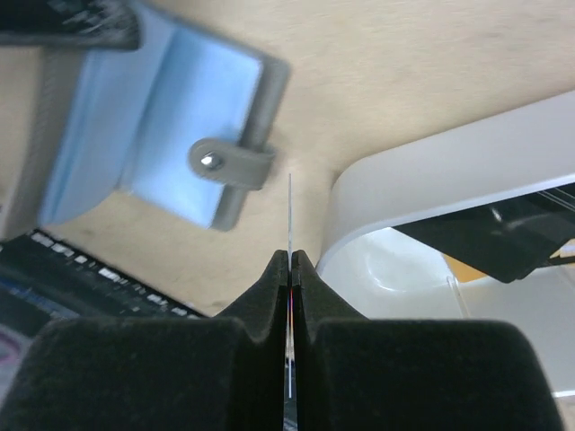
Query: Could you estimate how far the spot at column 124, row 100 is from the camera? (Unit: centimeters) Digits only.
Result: 14.2
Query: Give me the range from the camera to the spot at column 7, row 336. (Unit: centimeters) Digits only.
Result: 29.5
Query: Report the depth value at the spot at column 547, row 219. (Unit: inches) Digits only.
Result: 6.1
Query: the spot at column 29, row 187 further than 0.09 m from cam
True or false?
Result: true
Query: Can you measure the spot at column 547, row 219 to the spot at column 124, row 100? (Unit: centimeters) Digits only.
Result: 18.8
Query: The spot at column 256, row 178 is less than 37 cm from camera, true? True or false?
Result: true
